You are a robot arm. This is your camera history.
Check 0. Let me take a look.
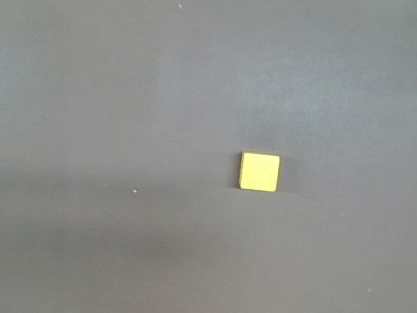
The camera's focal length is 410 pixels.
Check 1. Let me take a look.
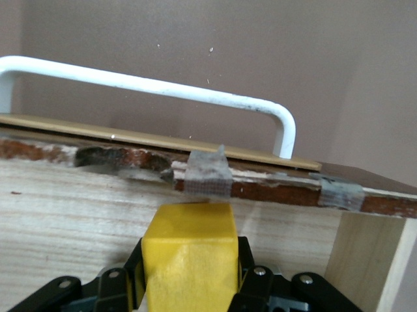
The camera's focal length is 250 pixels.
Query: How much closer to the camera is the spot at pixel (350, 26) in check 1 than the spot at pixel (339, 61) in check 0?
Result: 12.7 inches
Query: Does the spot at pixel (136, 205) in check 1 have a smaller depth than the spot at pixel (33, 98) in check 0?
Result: Yes
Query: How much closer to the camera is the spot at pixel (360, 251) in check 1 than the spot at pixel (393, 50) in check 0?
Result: 16.7 inches
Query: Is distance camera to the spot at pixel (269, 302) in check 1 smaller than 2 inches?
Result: No
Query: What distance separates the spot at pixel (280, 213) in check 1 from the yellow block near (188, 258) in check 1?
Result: 3.4 inches
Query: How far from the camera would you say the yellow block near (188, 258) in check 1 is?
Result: 5.0 inches
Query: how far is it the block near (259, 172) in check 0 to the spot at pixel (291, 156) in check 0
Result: 2.8 inches
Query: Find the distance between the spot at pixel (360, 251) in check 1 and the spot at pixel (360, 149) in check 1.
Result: 7.2 inches
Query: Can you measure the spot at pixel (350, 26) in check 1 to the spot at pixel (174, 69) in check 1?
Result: 7.9 inches
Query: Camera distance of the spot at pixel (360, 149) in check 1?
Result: 12.3 inches
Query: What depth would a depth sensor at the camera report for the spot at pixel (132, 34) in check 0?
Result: 23.9 inches
